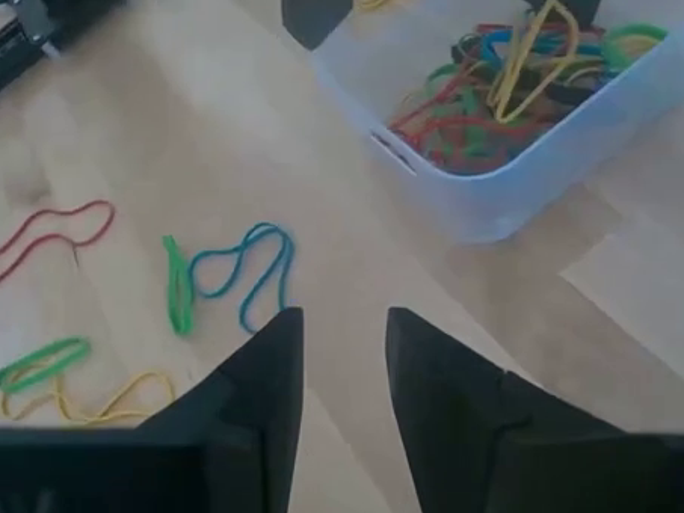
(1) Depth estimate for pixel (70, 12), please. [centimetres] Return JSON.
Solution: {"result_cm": 50.1}
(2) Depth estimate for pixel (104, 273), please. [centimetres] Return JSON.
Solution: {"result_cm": 35.4}
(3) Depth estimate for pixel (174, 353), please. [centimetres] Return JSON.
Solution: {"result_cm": 30.7}
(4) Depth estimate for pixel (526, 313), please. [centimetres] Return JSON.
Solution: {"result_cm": 26.0}
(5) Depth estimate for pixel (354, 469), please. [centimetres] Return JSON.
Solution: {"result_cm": 24.8}
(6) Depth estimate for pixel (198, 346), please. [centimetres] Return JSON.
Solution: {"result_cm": 30.4}
